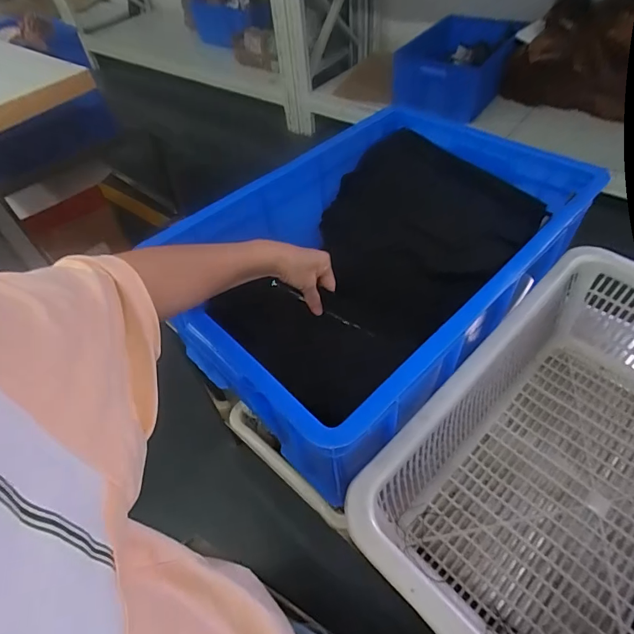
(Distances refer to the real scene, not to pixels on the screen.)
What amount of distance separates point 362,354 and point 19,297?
41.6 cm

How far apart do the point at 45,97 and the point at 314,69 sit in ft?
6.65

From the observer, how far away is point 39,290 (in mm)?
229

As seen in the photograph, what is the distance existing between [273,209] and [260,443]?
0.53 metres

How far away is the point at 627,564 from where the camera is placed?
426 mm

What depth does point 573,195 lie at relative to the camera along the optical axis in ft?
1.69

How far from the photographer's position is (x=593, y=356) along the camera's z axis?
57.1cm

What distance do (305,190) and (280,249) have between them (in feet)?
0.69

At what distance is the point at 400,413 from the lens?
39.4 cm

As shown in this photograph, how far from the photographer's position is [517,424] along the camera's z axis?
52.6 cm

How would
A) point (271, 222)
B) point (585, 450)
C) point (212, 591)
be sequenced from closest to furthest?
point (212, 591) → point (585, 450) → point (271, 222)

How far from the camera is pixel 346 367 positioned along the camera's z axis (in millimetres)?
568

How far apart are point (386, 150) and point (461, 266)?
0.867 feet

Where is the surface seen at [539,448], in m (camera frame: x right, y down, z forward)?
(0.273, 0.162, 0.507)

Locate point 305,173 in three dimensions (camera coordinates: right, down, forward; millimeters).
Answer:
(-17, -215, 622)

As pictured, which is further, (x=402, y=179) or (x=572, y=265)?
(x=402, y=179)

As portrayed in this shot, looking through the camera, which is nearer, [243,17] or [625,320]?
[625,320]

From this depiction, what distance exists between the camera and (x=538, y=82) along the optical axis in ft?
5.51

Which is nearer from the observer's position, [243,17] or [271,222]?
[271,222]

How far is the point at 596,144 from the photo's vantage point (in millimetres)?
1530

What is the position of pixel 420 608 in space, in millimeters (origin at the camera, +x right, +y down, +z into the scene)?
(78, 220, 312)

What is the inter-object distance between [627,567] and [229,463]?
0.77 m

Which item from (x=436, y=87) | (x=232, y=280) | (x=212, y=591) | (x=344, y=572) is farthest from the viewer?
(x=436, y=87)
